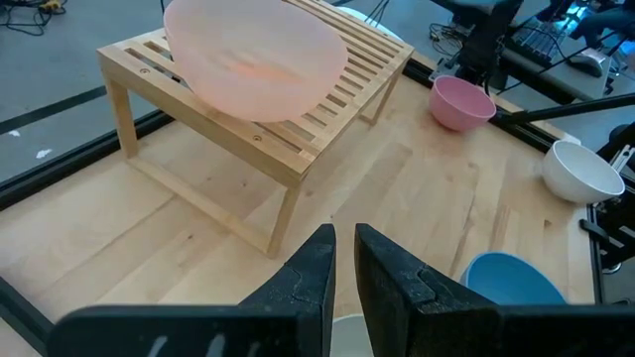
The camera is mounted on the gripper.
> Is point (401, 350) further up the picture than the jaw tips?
No
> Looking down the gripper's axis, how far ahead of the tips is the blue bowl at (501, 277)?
Approx. 10.8 in
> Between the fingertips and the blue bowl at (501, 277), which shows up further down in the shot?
The blue bowl at (501, 277)
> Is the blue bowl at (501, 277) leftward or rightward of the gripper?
Right
